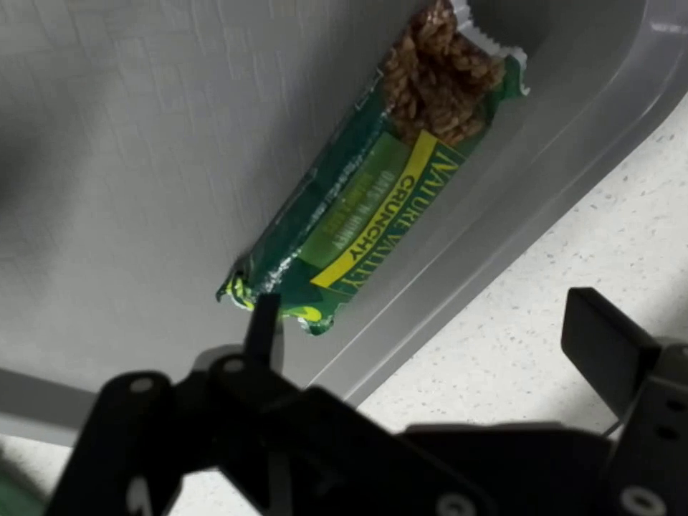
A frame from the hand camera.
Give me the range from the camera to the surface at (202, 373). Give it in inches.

around 4.6 inches

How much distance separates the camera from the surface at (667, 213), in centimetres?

around 26.0 centimetres

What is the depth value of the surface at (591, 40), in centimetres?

around 19.0 centimetres

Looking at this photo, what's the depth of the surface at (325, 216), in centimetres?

around 17.6 centimetres

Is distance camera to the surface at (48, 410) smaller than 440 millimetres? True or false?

true

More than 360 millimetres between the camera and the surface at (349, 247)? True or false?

false

